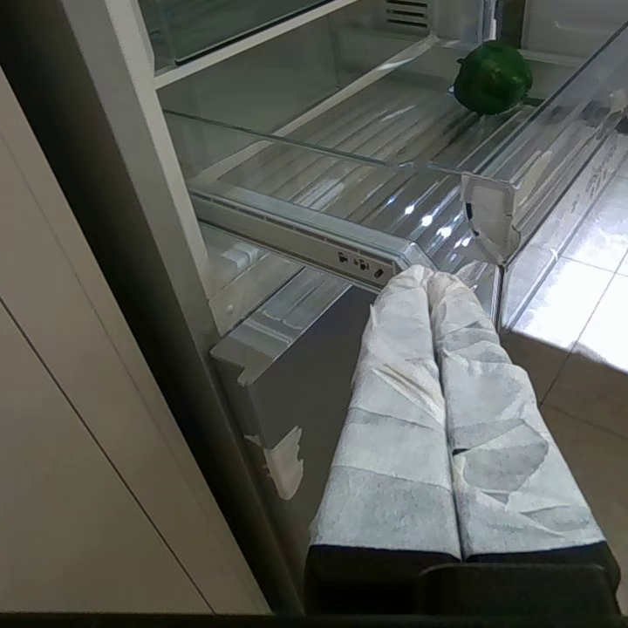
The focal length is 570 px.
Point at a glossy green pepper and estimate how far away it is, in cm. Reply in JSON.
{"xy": [494, 72], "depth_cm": 61.9}
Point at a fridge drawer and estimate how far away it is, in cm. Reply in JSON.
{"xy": [347, 168], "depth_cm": 58.1}
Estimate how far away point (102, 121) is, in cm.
34.5
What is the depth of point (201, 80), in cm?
46.1
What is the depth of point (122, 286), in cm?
45.7
